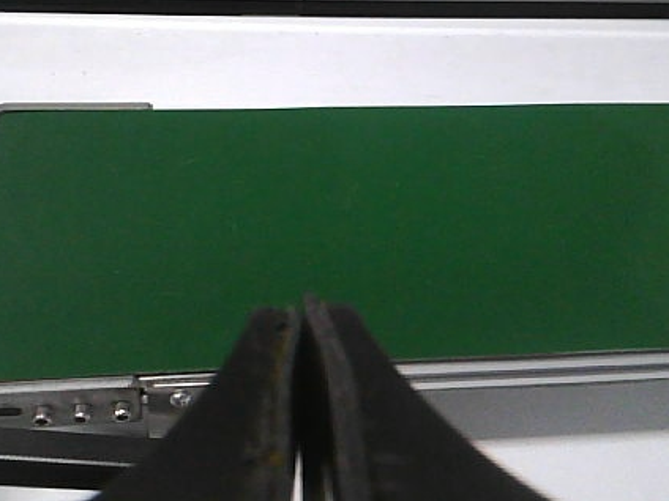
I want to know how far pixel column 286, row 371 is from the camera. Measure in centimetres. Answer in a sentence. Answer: The range from the camera to pixel column 286, row 371 is 9.7 cm.
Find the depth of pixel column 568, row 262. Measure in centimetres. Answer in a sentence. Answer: Looking through the camera, pixel column 568, row 262 is about 35.1 cm away.
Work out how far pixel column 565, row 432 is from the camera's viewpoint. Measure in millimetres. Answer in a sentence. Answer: The depth of pixel column 565, row 432 is 377 mm.
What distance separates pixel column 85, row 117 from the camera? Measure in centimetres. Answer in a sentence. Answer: Measured from the camera, pixel column 85, row 117 is 37.6 cm away.
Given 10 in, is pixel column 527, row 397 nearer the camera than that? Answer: No.
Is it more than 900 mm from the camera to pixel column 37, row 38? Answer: No.
